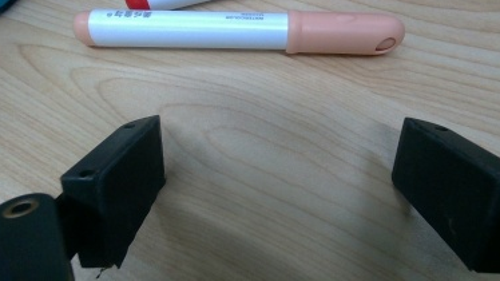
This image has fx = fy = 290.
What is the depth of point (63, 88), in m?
0.120
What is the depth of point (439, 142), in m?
0.072
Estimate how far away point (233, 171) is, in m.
0.103
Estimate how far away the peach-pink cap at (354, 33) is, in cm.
11.6
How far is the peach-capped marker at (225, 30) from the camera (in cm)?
11.8
